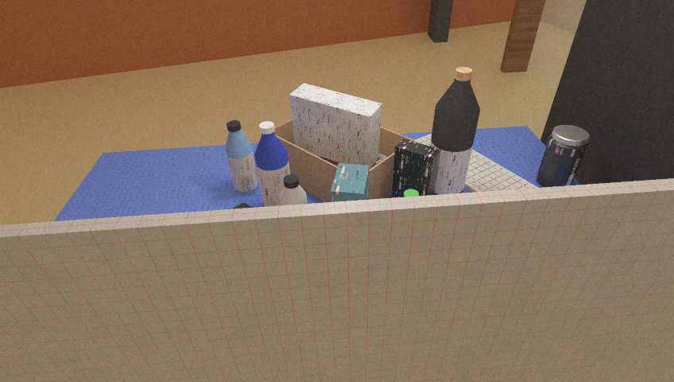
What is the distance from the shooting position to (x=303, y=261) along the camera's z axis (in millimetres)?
472

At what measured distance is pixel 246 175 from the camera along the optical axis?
936 millimetres

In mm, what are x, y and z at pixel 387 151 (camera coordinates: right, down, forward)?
(127, -99, 997)

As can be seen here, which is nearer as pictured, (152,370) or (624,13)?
(152,370)

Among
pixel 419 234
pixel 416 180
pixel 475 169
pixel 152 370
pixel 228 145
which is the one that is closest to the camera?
pixel 419 234

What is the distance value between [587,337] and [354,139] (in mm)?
556

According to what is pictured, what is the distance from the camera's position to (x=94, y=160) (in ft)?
7.53

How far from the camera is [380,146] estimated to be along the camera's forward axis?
3.303 feet

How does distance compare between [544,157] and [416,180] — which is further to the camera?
[544,157]

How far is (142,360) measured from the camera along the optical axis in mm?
578

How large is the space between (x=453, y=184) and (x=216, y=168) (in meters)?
0.62

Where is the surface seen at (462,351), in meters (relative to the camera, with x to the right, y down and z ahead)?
(0.198, 0.254, 0.627)

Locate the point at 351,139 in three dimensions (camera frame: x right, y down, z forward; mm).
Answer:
(33, -114, 878)

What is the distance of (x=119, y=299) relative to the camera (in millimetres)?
492

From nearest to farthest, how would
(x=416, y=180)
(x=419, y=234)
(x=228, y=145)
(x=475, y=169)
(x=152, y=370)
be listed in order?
1. (x=419, y=234)
2. (x=152, y=370)
3. (x=416, y=180)
4. (x=228, y=145)
5. (x=475, y=169)

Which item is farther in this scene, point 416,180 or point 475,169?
point 475,169

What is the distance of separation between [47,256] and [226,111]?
2.41 metres

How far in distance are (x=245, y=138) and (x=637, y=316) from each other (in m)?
0.79

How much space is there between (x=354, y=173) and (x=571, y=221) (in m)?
0.39

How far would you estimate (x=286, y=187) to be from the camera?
2.544ft

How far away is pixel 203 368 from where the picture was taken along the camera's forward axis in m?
0.60

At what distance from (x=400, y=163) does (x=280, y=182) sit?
0.26m

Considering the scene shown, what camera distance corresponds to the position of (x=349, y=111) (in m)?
0.83
